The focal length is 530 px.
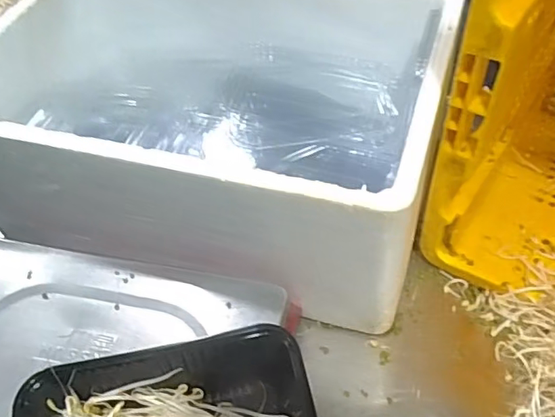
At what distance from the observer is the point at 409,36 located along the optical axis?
1.890 ft

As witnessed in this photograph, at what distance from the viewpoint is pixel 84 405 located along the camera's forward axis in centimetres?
35.3

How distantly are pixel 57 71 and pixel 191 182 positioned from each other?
314mm

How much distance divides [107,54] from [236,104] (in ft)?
0.643

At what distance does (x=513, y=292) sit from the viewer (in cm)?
51.5

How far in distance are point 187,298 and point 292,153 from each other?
0.689 ft

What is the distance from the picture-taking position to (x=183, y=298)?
45.1 cm

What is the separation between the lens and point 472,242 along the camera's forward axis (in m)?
0.559

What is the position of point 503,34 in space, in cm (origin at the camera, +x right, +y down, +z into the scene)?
(15.7, -12.0, 37.4)

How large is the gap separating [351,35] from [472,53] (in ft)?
0.756

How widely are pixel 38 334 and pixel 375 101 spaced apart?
409 millimetres

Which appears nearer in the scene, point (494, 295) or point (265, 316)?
point (265, 316)

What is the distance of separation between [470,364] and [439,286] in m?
0.089

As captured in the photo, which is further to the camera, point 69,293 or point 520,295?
point 520,295

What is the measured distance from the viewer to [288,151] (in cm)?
58.2

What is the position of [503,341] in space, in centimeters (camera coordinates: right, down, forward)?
(21.9, 12.9, 49.9)

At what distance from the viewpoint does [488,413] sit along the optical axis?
45.8cm

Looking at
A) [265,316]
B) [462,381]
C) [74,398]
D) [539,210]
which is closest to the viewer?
[74,398]

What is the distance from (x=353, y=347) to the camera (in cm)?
51.7

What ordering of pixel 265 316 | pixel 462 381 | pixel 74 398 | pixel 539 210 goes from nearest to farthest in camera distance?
pixel 74 398
pixel 265 316
pixel 462 381
pixel 539 210

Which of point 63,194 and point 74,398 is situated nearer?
point 74,398

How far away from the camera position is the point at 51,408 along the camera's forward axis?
0.347 m

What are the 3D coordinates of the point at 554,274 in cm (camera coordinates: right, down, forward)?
(27.6, 6.6, 51.7)
